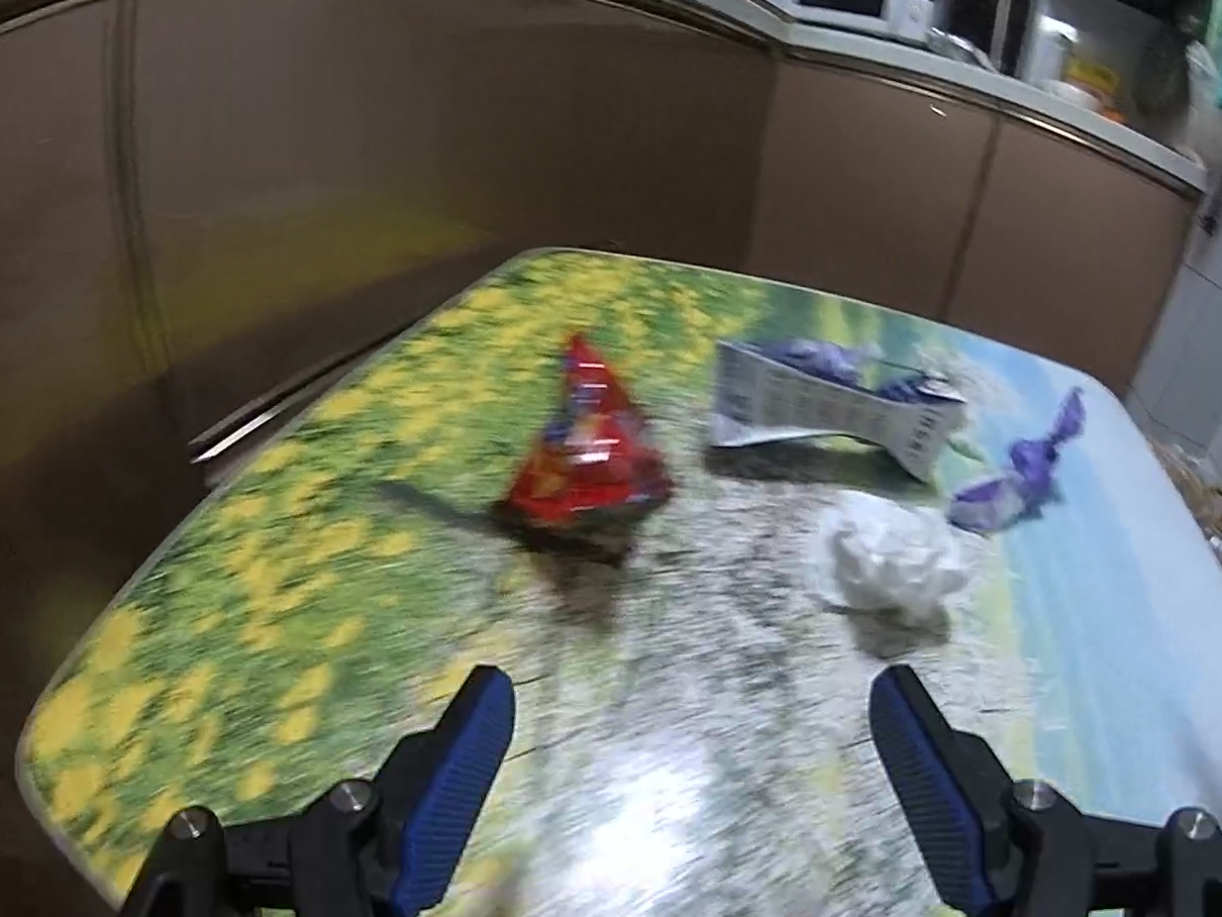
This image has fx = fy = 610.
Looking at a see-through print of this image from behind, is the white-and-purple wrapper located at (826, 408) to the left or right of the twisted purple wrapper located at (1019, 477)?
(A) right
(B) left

A

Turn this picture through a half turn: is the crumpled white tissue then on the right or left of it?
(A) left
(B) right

A

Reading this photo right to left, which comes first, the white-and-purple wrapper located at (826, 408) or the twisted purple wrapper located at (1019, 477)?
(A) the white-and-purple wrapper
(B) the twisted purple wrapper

B

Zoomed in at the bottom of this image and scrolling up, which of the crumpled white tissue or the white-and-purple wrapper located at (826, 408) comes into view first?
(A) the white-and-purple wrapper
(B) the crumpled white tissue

B

